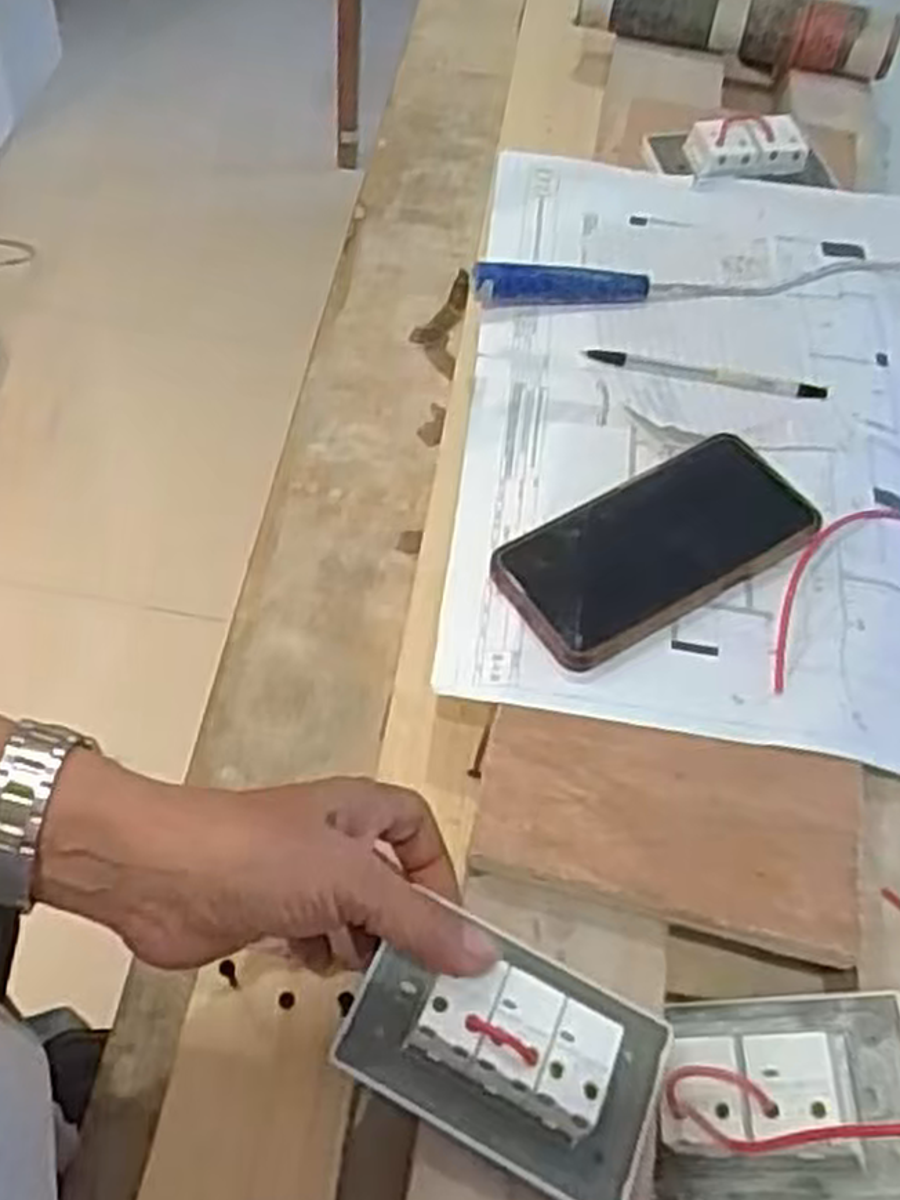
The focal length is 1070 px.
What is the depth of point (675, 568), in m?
0.544
